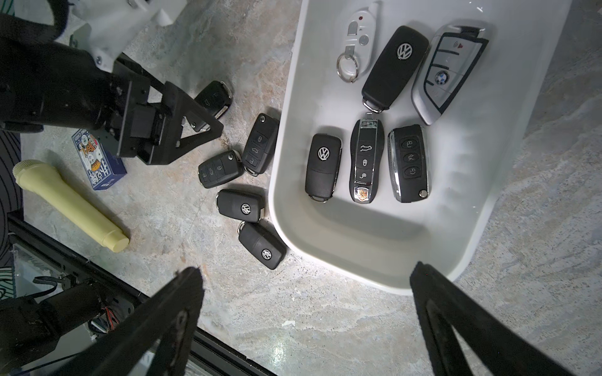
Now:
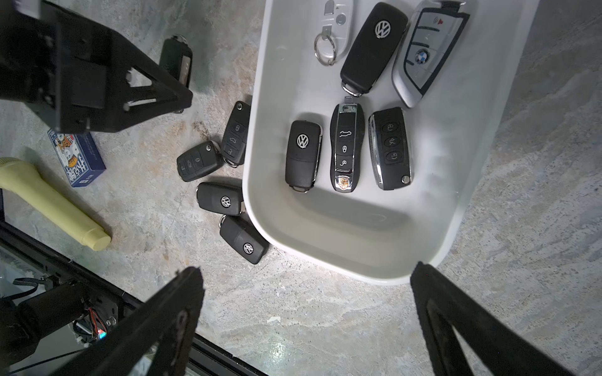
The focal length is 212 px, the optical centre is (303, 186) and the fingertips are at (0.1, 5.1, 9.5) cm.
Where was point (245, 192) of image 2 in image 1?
[270, 202]
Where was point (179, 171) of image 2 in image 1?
[200, 178]
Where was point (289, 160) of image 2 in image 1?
[309, 171]
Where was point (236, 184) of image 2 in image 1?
[256, 191]
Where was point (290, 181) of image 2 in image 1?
[310, 191]
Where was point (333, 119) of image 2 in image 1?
[353, 133]
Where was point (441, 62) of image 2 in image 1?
[460, 83]
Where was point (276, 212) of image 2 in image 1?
[295, 220]
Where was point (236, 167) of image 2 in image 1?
[256, 176]
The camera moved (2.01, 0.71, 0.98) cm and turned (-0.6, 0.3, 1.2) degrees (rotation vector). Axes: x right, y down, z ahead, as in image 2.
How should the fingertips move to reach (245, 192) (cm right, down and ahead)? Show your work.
Match in image 1: (270, 202)
Lens distortion: small
Corrected for the turn = (270, 202) rotated by (0.6, -0.3, -1.2) degrees = (269, 200)
Parallax in x = 269 - 245 = 24 px
Pixels from centre = 269 - 303 = -34 px
Depth = (focal length * move right - pixels from centre * move ahead) / parallax = (212 * 2.01 - (-34) * 0.98) / 24 = (426.12 - (-33.32)) / 24 = 459.44 / 24 = 19.1 cm
Right of the camera = (x - centre x) * depth / focal length = (245 - 303) * 19.1 / 212 = -5.2 cm
Down from the camera = (y - centre y) * depth / focal length = (192 - 186) * 19.1 / 212 = 0.5 cm
From the fingertips = (right, down, depth) - fingertips = (-5.2, 0.5, 19.1) - (0.1, 5.1, 9.5) = (-5.3, -4.6, 9.6) cm
If I closed now, would that point be between the fingertips? no
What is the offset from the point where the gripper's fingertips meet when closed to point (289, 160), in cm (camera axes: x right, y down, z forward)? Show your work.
Match in image 1: (309, 171)
Lens distortion: small
Corrected for the turn = (309, 171) rotated by (0.6, -0.3, -1.2) degrees = (308, 169)
Parallax in x = 308 - 289 = 19 px
Pixels from centre = 308 - 303 = 5 px
Depth = (focal length * move right - pixels from centre * move ahead) / parallax = (212 * 2.01 - 5 * 0.98) / 19 = (426.12 - 4.9) / 19 = 421.22 / 19 = 22.2 cm
Right of the camera: about -1.5 cm
Down from the camera: about -2.5 cm
From the fingertips = (right, down, depth) - fingertips = (-1.5, -2.5, 22.2) - (0.1, 5.1, 9.5) = (-1.6, -7.6, 12.7) cm
If I closed now, would that point be between the fingertips? no
